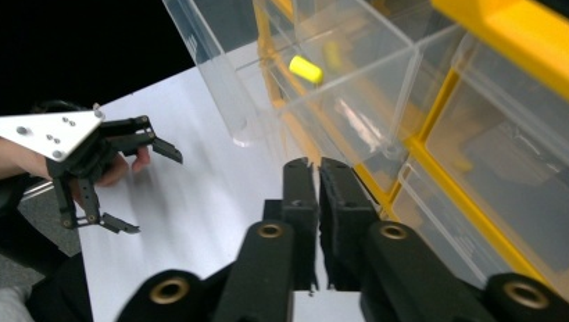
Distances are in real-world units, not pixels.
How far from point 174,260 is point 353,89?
348 millimetres

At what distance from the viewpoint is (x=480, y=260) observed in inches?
7.00

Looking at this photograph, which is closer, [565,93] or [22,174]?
[565,93]

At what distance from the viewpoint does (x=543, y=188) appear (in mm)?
121

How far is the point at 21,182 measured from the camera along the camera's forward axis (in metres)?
0.416

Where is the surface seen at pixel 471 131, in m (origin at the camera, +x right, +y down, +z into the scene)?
(0.088, -0.014, 0.141)

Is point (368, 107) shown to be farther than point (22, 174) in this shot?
No

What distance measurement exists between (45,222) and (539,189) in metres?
1.576

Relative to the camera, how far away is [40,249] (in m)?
0.544

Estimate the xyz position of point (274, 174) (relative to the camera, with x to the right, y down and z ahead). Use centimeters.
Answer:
(-1.5, 1.9, 42.8)

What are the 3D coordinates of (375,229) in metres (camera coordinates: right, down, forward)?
(0.021, 0.016, 0.070)

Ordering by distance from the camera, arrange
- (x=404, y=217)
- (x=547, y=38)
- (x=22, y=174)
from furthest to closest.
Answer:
(x=22, y=174), (x=404, y=217), (x=547, y=38)

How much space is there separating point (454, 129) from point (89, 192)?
346 mm

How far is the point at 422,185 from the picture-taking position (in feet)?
0.641

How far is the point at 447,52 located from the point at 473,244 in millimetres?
116

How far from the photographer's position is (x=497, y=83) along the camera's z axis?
108 millimetres

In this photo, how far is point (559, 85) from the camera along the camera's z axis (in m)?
0.089

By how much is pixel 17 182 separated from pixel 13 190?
1.3 centimetres

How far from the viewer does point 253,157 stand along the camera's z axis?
445mm

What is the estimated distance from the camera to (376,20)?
136mm

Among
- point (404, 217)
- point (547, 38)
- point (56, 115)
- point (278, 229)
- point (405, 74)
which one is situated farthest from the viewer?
point (56, 115)

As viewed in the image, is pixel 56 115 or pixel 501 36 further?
pixel 56 115

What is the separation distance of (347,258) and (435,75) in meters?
0.099
